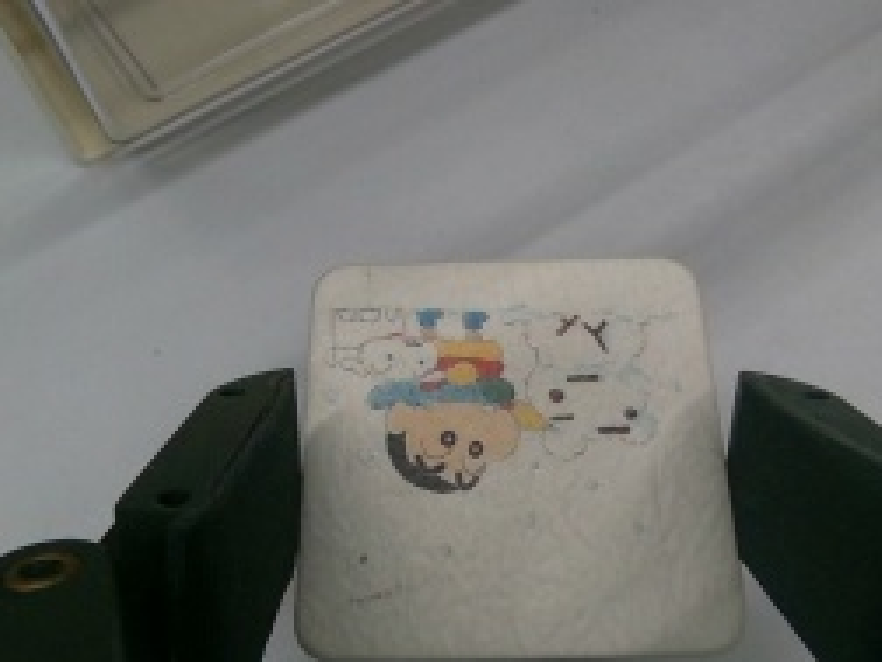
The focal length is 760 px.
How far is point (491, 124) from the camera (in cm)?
17.6
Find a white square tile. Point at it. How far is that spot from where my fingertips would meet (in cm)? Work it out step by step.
Where the fingertips would meet: at (530, 434), depth ≈ 11.2 cm
White square tile: at (519, 534), depth ≈ 9.0 cm
Ahead = object depth − fingertip depth = 9.0 − 11.2 = -2.2 cm
Right of the fingertips ≈ -0.3 cm
Down from the fingertips ≈ 1.1 cm
Straight-line distance = √(ahead² + right² + down²) = √((-2.2)² + (-0.3)² + 1.1²) = 2.5 cm
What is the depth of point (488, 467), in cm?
9.2
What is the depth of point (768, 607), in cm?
12.5
